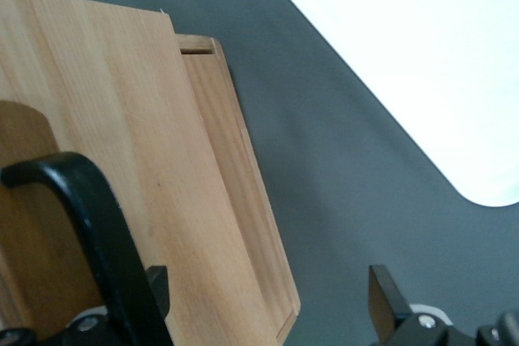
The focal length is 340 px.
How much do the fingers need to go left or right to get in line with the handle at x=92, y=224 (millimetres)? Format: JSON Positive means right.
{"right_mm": -47}

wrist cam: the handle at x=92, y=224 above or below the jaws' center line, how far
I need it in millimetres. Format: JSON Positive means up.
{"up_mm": 40}

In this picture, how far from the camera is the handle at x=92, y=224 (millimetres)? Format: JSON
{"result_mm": 98}

